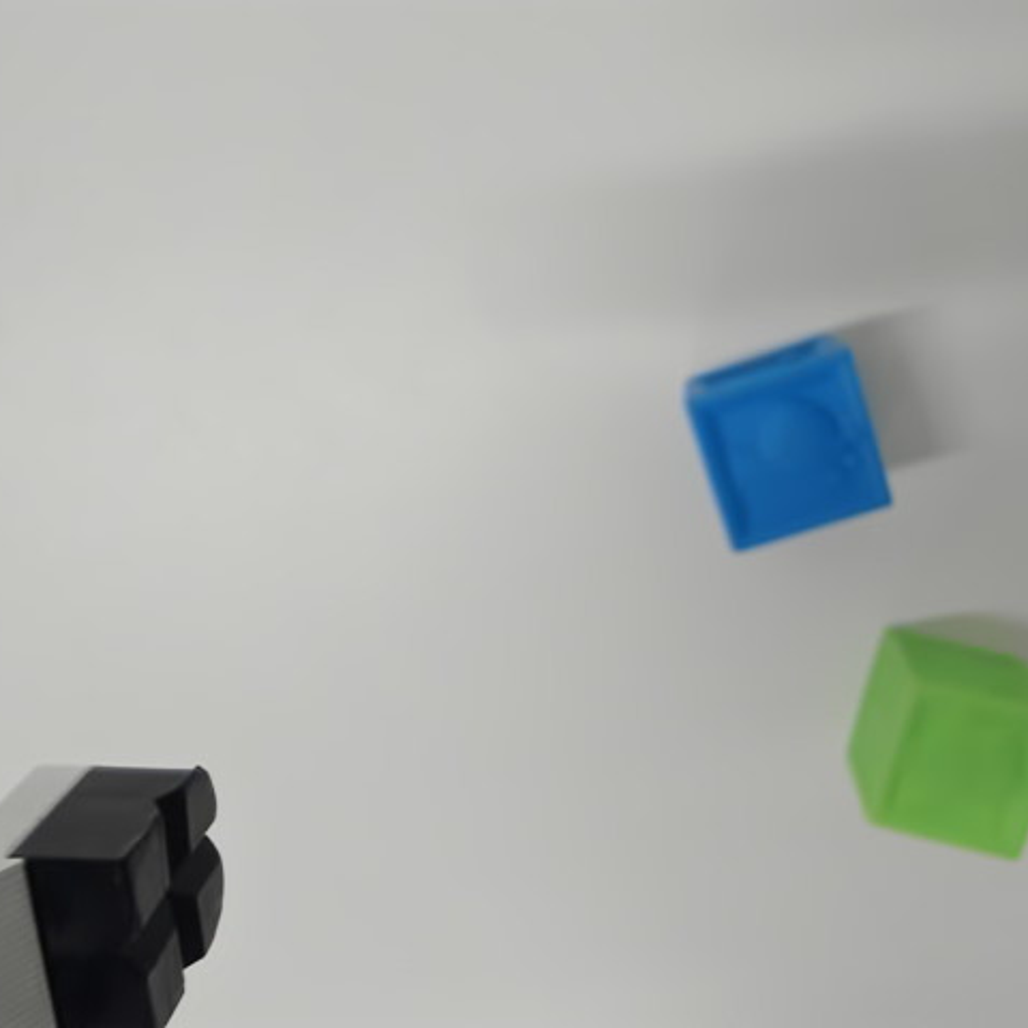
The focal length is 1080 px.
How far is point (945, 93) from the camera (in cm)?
36.9
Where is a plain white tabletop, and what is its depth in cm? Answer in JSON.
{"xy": [354, 431], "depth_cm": 40.0}
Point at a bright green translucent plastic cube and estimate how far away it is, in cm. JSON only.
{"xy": [954, 742], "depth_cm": 37.0}
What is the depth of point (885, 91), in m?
0.369
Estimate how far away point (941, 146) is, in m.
0.373
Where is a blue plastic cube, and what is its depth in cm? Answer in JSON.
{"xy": [787, 448], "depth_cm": 34.9}
